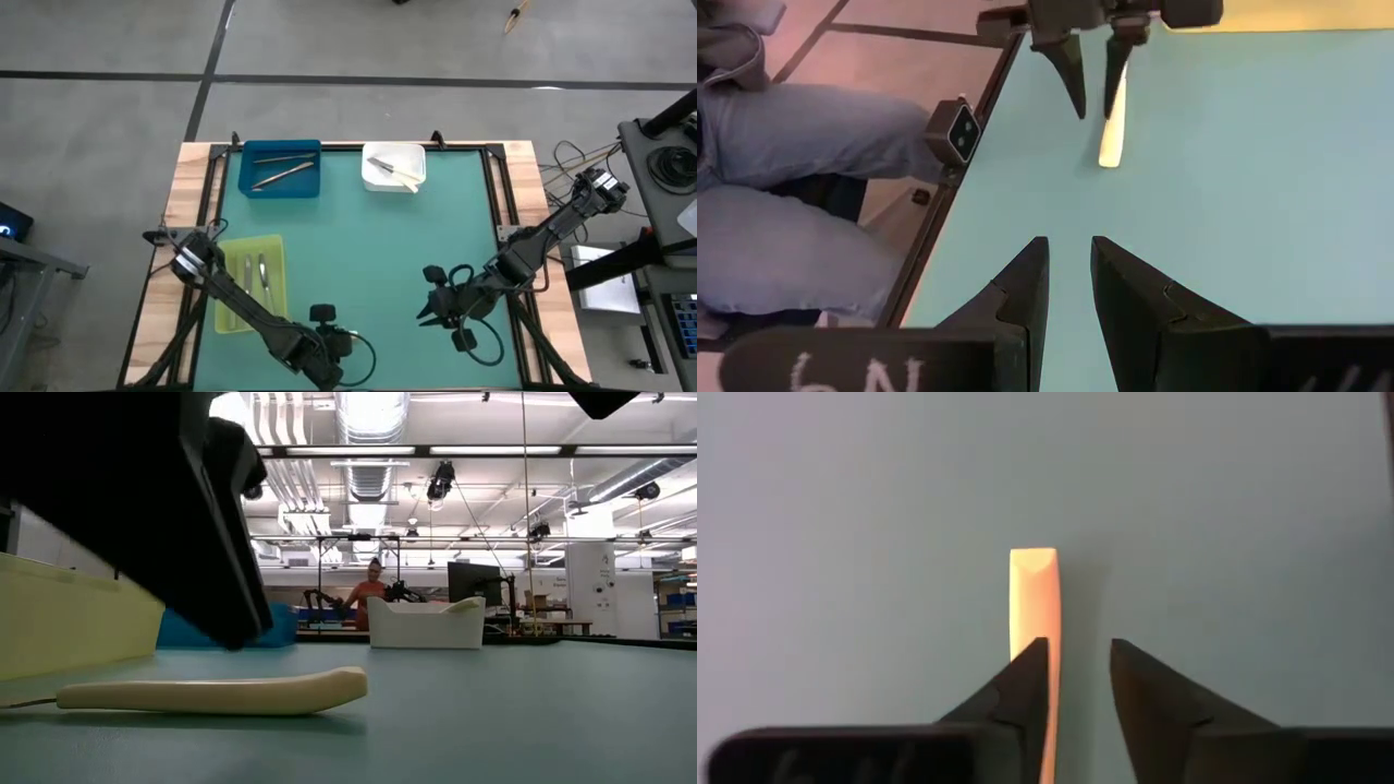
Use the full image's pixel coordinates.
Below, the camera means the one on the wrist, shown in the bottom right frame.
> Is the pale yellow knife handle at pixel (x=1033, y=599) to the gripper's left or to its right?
left
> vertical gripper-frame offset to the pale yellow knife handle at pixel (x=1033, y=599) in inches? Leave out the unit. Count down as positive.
-0.3
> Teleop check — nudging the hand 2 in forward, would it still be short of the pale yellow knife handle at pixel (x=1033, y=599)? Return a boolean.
false
